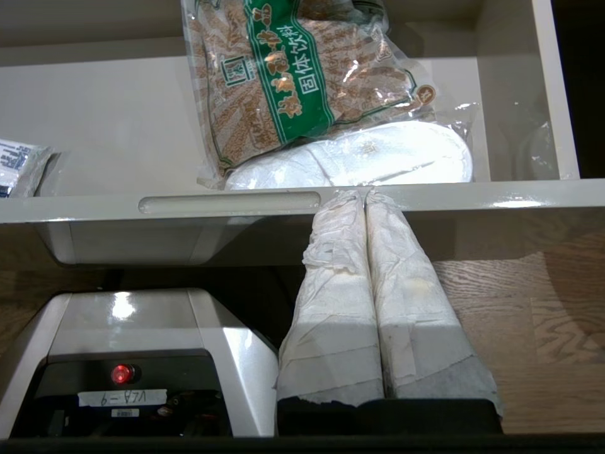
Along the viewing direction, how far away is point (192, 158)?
19 inches
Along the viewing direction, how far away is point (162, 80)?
20 inches
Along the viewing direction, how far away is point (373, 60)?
18 inches
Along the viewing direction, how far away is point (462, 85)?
20 inches
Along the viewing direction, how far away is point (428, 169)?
17 inches
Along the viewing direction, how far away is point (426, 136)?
18 inches
